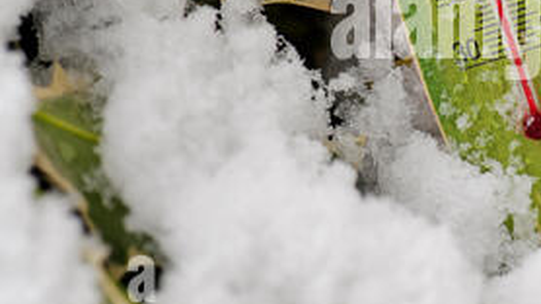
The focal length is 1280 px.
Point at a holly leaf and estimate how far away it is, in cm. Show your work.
Position in the image: (84, 168)
Opposite edges: (45, 88), (125, 267)
Apparent size = √((125 − 45)² + (267 − 88)²) = 196 px
Physical size ≈ 3.8 cm
Depth = focal length × physical size / apparent size = 1280 × 3.8 / 196 = 24.8 cm
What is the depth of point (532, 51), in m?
0.280
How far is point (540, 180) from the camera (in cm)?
28.0
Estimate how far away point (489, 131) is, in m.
0.282
